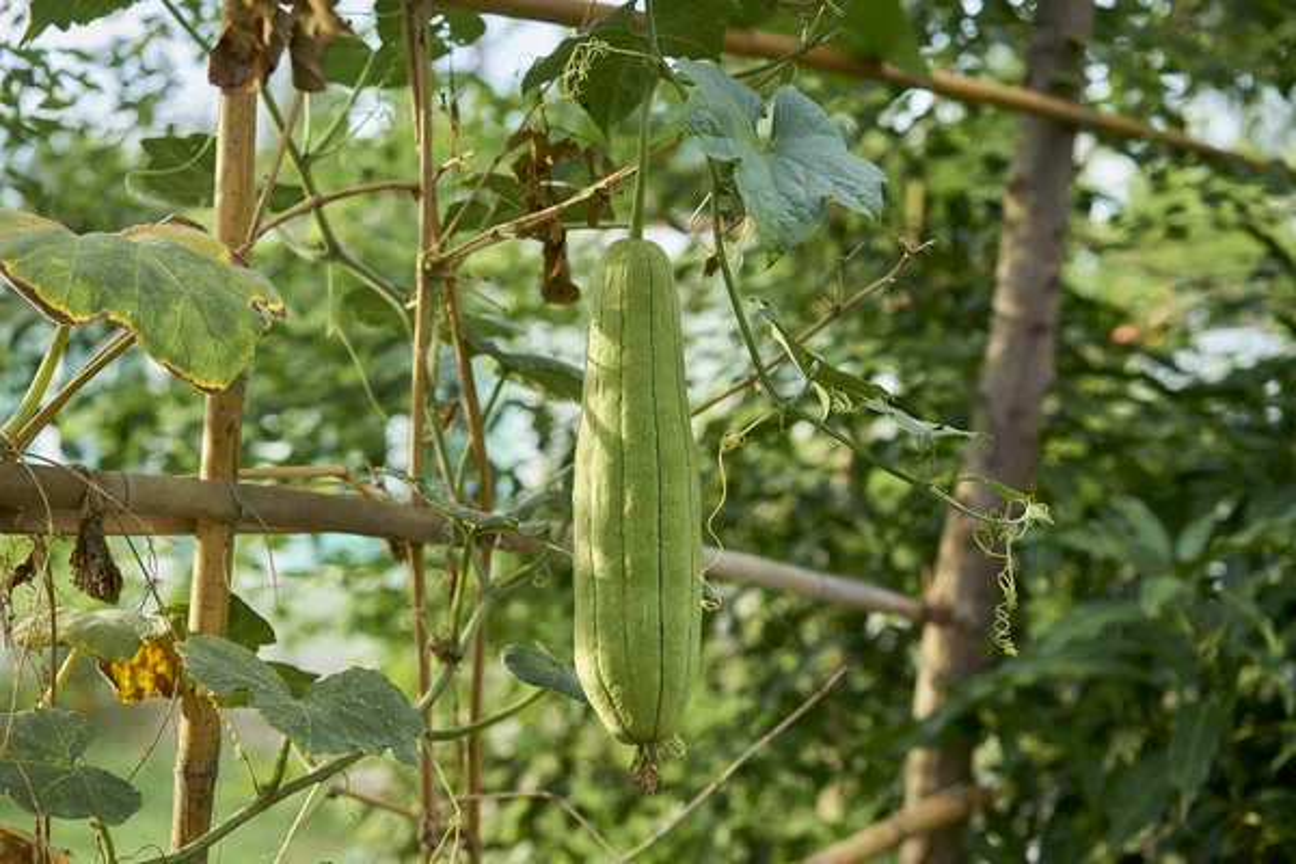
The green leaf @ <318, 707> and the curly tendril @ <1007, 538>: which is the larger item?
The green leaf.

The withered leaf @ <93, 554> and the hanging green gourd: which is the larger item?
The hanging green gourd.

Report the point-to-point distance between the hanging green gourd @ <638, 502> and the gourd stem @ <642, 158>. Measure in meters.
0.2 m.

